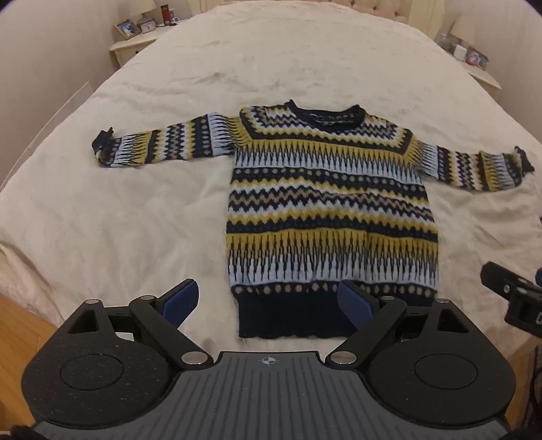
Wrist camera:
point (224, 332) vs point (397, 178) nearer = point (224, 332)
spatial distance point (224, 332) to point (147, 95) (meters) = 0.646
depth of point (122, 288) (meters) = 0.319
